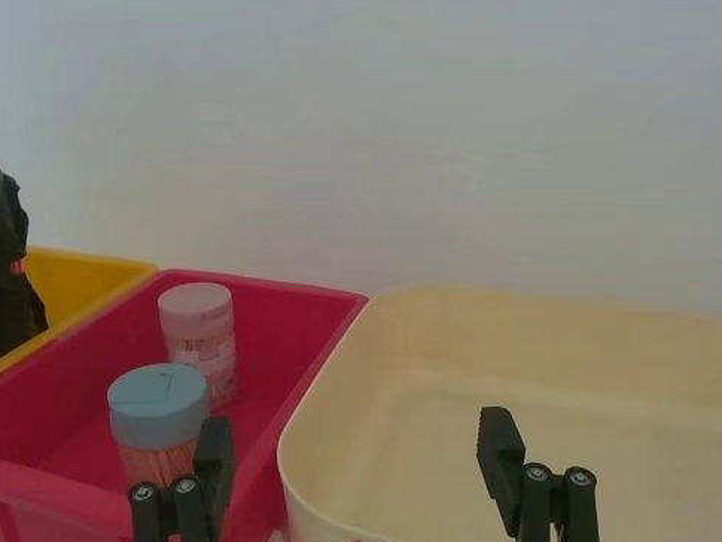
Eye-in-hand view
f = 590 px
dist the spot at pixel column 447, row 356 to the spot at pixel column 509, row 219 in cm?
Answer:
~12.3 centimetres
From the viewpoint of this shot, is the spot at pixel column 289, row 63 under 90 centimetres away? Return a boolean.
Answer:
True
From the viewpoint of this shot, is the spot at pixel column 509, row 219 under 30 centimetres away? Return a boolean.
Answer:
False
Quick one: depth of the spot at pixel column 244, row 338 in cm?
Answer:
~46.9 centimetres
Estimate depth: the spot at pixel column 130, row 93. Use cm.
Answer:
~52.1 centimetres
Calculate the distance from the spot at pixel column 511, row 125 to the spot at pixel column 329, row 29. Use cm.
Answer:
~15.6 centimetres
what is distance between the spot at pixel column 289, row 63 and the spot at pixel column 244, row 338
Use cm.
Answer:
~22.3 centimetres
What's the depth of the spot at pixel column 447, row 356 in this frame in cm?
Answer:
~46.6 centimetres
